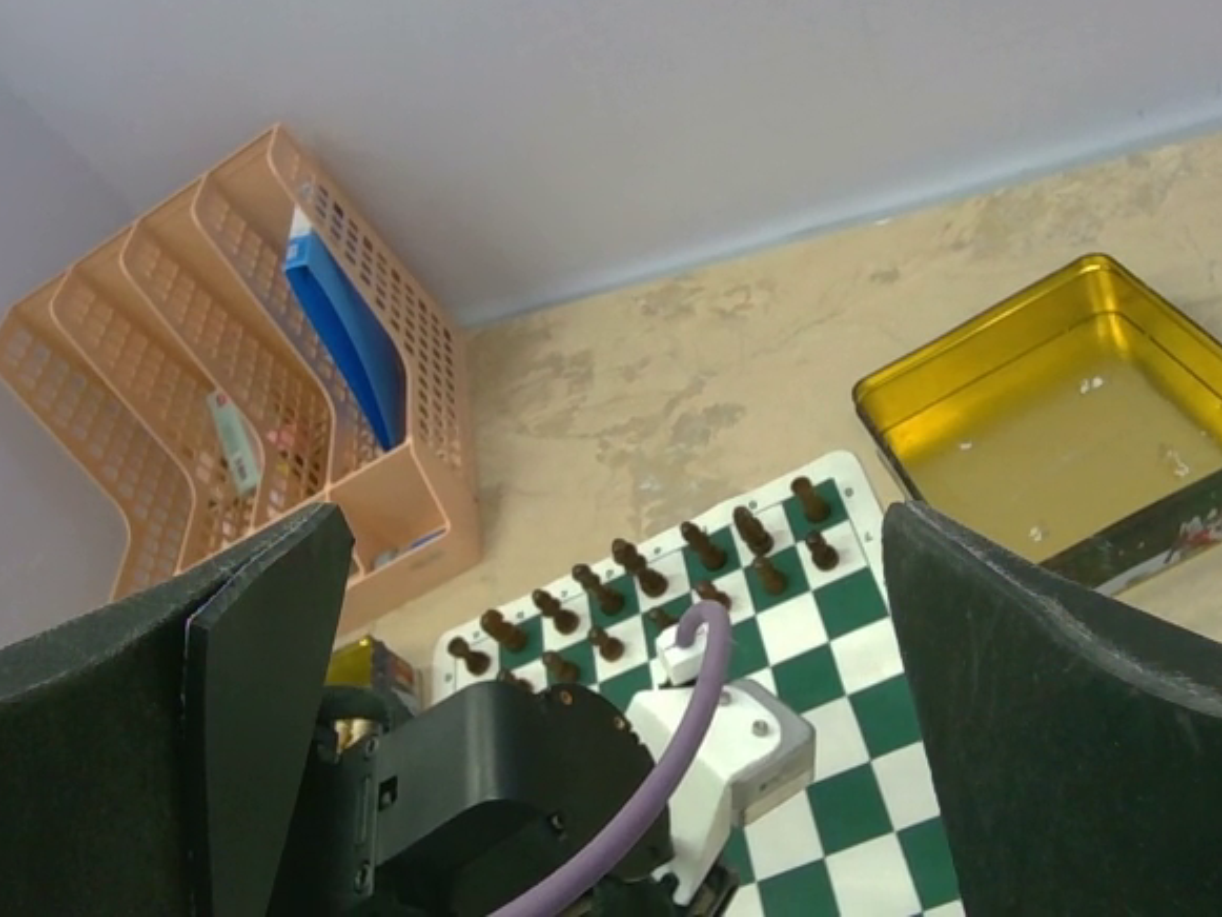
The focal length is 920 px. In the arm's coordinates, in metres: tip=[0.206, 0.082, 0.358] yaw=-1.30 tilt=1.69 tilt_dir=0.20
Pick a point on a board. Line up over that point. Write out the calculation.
Board: at (844, 852)
Where the gripper would land: below the picture
Gap right in the picture ≈ -0.070 m
Gap up in the picture ≈ 0.081 m
Picture right, in the arm's axes = (cos(yaw), sin(yaw)) = (cos(-1.30), sin(-1.30)) = (0.267, -0.964)
Picture up, in the arm's axes = (-sin(yaw), cos(yaw)) = (0.964, 0.267)
Move = gap right * picture right + gap up * picture up = -0.070 * (0.267, -0.964) + 0.081 * (0.964, 0.267) = (0.059, 0.089) m
Target = tip + move = (0.206, 0.082) + (0.059, 0.089) = (0.265, 0.171) m
Length of the move = sqrt(0.059^2 + 0.089^2) = 0.107 m
Lined up before the move (within 0.02 m)? 0.107 >= 0.02, so no
